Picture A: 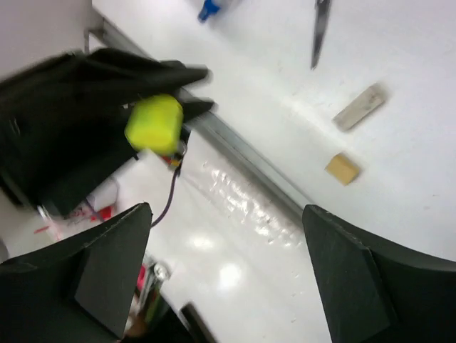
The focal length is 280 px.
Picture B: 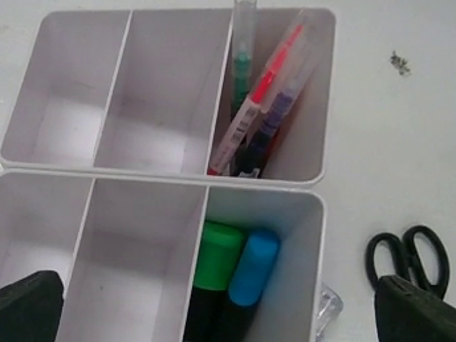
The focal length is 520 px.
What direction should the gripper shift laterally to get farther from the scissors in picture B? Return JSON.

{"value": "left"}

